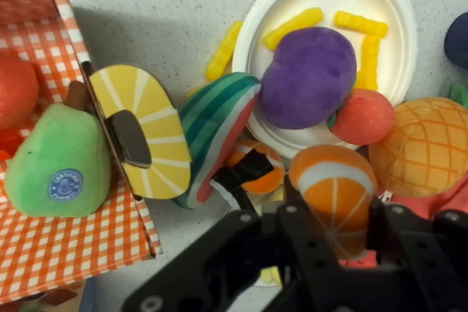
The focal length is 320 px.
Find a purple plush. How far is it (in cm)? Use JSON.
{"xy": [307, 78], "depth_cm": 23.1}
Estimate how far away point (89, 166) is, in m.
0.222
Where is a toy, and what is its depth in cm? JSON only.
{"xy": [334, 173], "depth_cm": 14.5}
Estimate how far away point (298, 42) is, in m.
0.235
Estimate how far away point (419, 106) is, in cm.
28.1
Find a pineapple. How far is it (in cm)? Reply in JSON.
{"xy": [424, 147], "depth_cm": 26.2}
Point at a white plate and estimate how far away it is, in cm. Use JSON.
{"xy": [409, 38], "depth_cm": 29.0}
